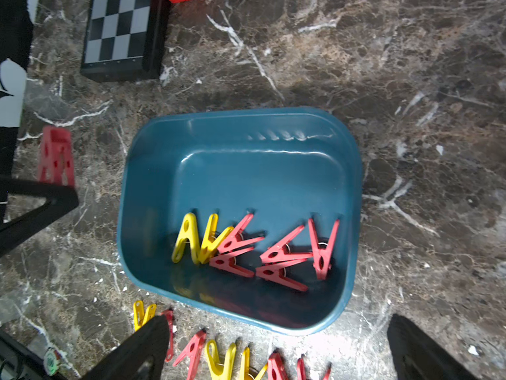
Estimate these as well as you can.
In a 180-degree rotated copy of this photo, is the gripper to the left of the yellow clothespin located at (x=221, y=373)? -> yes
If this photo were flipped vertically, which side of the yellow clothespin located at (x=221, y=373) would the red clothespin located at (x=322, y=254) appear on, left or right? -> right
